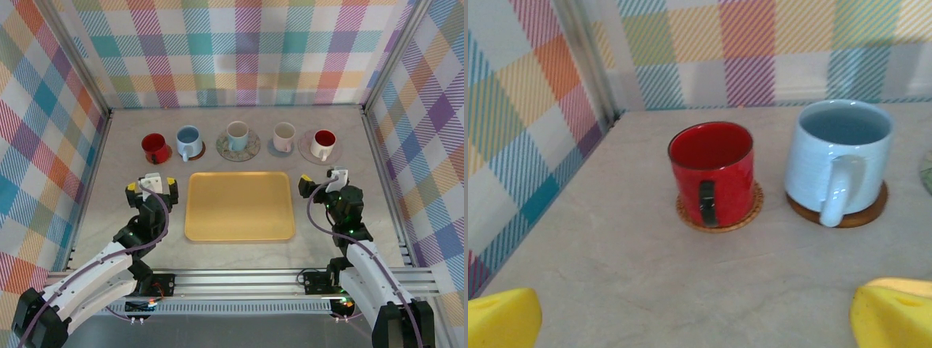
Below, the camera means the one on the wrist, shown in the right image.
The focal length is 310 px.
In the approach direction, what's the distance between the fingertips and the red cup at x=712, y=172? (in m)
0.195m.
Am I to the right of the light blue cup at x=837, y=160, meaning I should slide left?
no
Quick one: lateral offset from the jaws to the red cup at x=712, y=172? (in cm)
Close to 1.9cm right.
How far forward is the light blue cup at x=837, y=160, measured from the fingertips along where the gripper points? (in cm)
Around 19.1cm to go.
